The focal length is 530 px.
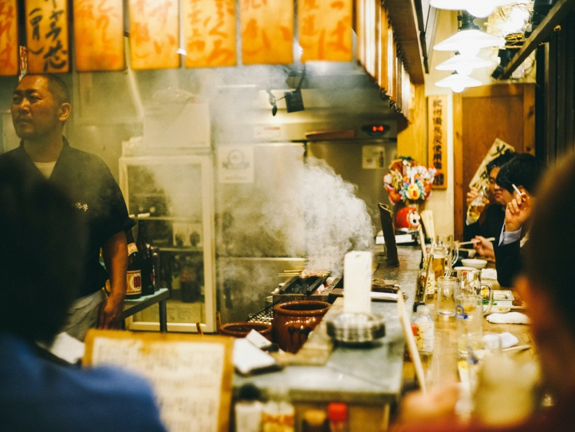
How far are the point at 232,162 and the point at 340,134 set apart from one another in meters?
1.50

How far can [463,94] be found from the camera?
7.70 m

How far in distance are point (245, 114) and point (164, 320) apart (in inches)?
132

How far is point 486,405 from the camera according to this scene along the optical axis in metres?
1.06

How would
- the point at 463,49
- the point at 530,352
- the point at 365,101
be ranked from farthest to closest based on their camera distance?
the point at 365,101 → the point at 463,49 → the point at 530,352

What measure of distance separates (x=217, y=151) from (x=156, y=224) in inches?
51.4

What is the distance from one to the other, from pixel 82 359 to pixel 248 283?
556cm

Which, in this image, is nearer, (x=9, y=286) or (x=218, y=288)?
(x=9, y=286)

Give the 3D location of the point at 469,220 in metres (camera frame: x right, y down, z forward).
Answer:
(2.35, 0.06, 6.87)

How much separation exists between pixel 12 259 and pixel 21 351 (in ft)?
0.66

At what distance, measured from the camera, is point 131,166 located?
721 cm

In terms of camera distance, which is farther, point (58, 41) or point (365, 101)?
point (365, 101)

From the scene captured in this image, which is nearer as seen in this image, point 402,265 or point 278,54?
point 278,54

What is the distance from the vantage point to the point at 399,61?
5.43m

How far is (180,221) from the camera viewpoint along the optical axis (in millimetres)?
7167

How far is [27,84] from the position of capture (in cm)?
331

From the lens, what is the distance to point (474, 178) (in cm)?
781

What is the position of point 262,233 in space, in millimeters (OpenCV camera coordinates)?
(-329, 241, 7129)

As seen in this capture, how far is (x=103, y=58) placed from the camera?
302cm

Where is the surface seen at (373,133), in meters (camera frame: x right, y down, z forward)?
(1.14, -1.09, 7.04)

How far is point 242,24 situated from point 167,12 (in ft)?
1.55

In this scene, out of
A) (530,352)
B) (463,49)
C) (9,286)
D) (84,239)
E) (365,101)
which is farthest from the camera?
(365,101)

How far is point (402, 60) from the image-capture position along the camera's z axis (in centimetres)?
577
